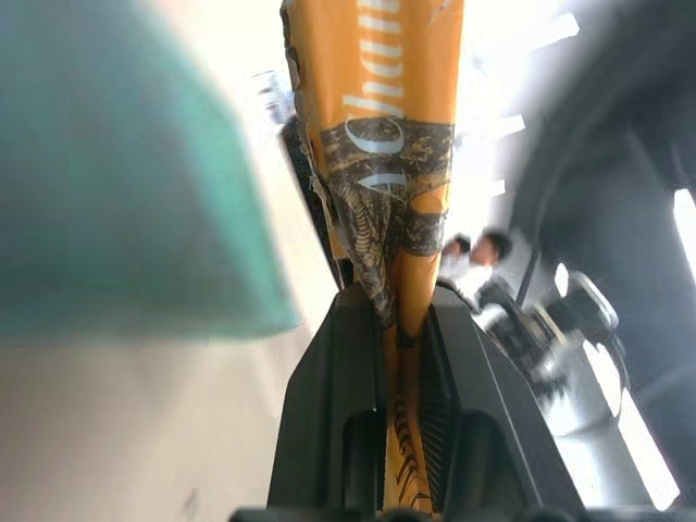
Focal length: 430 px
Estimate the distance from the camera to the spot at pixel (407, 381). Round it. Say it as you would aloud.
eight centimetres
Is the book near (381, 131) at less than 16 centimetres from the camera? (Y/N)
Y
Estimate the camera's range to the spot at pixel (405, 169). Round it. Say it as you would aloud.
seven centimetres
